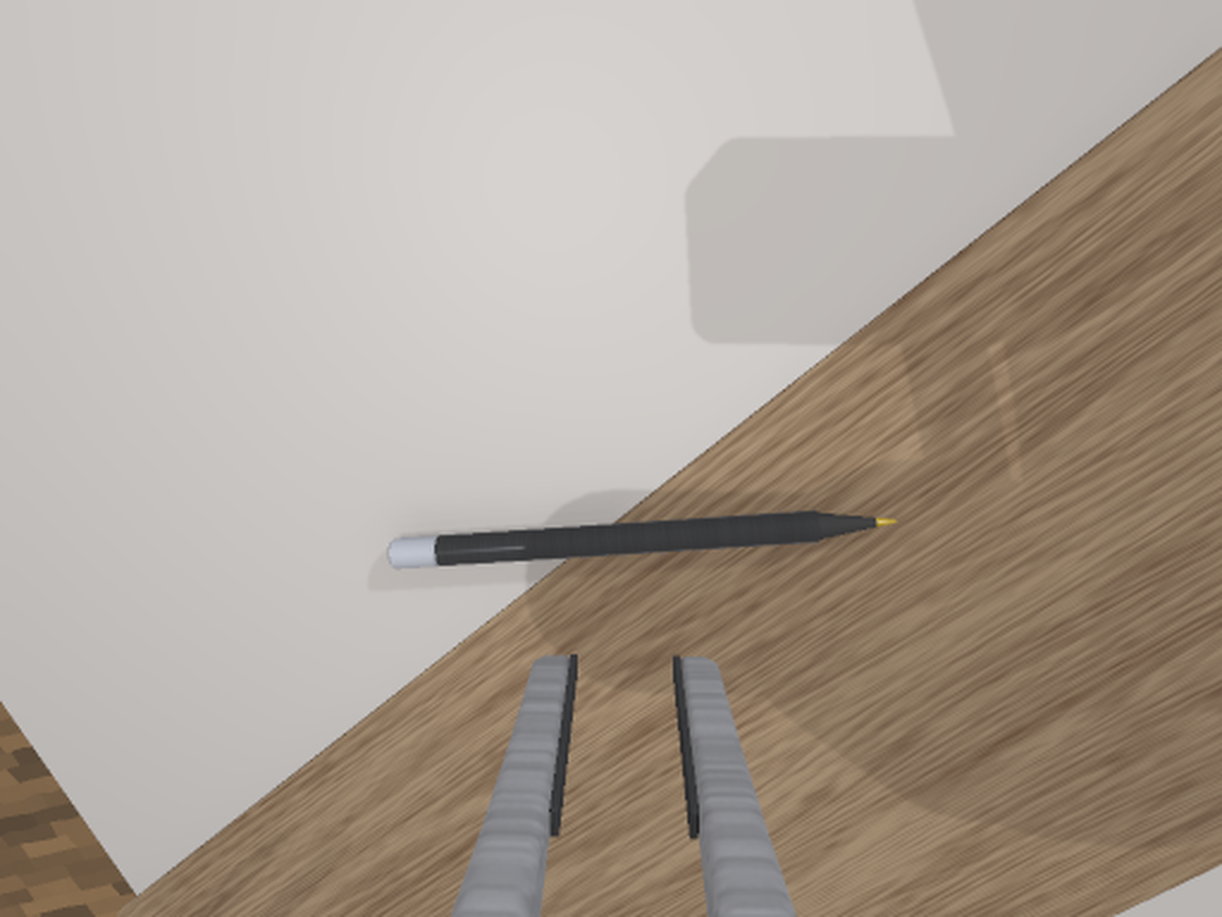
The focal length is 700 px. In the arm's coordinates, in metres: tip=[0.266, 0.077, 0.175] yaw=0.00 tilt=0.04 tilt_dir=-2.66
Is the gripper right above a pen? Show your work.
Pen: at (624, 538)
Where the gripper would land: (637, 466)
Gap right in the picture ≈ -0.004 m
Gap up in the picture ≈ -0.018 m
Picture right, in the arm's axes = (cos(yaw), sin(yaw)) = (cos(0.00), sin(0.00)) = (1.000, 0.000)
Picture up, in the arm's axes = (-sin(yaw), cos(yaw)) = (0.000, 1.000)
Move = gap right · picture right + gap up · picture up = -0.004 · (1.000, 0.000) + (-0.018) · (0.000, 1.000) = (-0.004, -0.018) m
New position = tip + move = (0.266, 0.077) + (-0.004, -0.018) = (0.262, 0.059) m
Distance to move = √((-0.004)² + (-0.018)²) = 0.018 m
Lined up (within 0.02 m)? 0.018 < 0.02, so yes
